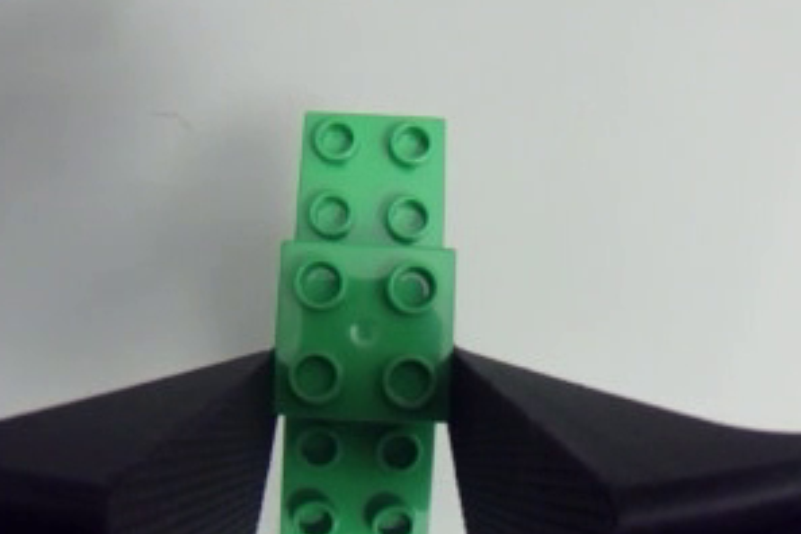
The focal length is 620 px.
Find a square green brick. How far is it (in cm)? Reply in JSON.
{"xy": [368, 292], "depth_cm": 10.7}
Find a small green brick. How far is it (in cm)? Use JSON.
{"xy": [373, 168], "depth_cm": 13.1}
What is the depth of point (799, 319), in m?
0.213
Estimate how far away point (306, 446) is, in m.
0.112
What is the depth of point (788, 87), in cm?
25.7
